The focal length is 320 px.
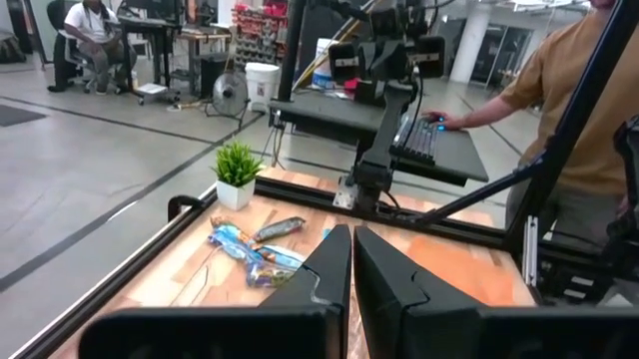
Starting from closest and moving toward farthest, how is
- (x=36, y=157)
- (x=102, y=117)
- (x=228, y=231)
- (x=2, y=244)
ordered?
(x=228, y=231) < (x=2, y=244) < (x=36, y=157) < (x=102, y=117)

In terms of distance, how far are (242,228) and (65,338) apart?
296 mm

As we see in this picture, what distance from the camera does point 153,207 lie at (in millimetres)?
1904

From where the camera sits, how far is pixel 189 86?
395.3 centimetres

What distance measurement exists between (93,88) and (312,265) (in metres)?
4.51

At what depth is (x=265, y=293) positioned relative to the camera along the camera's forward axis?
1.617 ft

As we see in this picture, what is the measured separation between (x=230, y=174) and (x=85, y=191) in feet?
5.85

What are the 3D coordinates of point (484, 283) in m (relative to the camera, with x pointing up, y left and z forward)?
(-0.181, -0.290, 0.573)

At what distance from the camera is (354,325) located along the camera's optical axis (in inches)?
18.03

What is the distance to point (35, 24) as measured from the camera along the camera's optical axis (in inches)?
139.84

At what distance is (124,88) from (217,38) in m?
1.25

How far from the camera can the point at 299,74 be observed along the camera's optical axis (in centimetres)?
155.5

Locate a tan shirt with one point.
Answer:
[559,90]

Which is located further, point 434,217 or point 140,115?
point 140,115

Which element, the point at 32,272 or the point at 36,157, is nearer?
the point at 32,272

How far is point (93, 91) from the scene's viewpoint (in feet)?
11.45

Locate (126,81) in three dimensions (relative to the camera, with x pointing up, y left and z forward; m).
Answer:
(1.178, 2.275, 3.717)

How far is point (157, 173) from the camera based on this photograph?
2232 mm
